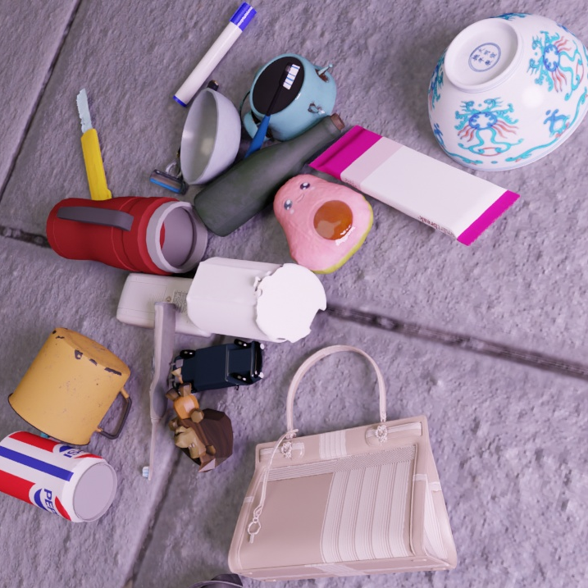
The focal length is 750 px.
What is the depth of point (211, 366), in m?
0.74
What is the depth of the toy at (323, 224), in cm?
72.5
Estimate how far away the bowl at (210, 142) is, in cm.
83.6
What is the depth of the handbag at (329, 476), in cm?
64.7
